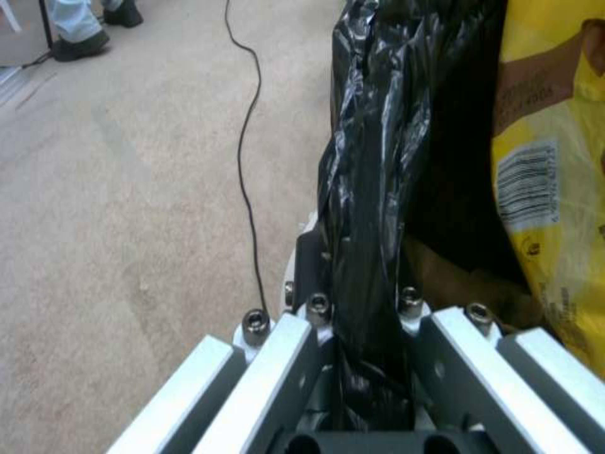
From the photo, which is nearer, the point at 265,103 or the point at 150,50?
the point at 265,103

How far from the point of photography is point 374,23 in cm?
12.4

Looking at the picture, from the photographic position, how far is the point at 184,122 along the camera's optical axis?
2.833 feet

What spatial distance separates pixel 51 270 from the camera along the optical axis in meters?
0.609

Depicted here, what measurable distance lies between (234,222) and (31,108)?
2.978 feet

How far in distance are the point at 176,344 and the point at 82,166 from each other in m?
0.550

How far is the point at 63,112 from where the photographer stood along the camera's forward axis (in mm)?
977

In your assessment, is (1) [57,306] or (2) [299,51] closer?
(1) [57,306]

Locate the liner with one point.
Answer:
(372, 190)

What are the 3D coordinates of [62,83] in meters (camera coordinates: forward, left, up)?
(1.100, 0.859, 0.404)

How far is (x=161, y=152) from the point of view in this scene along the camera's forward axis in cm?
79.6

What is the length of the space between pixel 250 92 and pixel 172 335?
0.612m

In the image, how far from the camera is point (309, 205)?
2.086 feet

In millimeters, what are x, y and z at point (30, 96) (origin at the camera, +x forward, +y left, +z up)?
(1074, 951, 360)

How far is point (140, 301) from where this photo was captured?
0.547m

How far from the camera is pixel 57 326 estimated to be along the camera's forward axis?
0.535 metres

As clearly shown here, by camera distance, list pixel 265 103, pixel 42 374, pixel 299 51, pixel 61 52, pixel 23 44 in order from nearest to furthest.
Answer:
pixel 42 374 → pixel 265 103 → pixel 299 51 → pixel 61 52 → pixel 23 44

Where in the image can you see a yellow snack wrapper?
[554, 190]

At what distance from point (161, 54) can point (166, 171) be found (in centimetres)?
60.0
